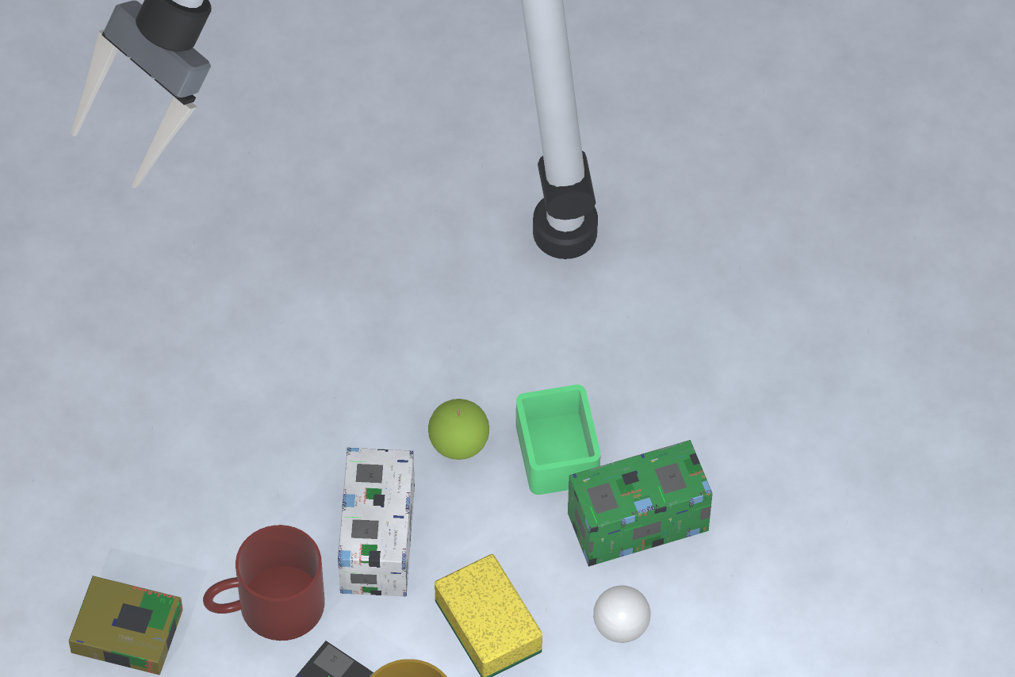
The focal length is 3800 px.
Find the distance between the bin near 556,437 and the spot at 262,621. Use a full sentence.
The segment joining the bin near 556,437 and the spot at 262,621 has a length of 0.37 m.
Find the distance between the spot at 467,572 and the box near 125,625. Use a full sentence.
The segment joining the spot at 467,572 and the box near 125,625 has a length of 0.34 m.
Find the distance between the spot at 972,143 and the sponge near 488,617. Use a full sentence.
The segment joining the spot at 972,143 and the sponge near 488,617 has a length of 0.79 m.
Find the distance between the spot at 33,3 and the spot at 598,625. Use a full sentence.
The segment joining the spot at 33,3 and the spot at 598,625 has a length of 0.99 m.
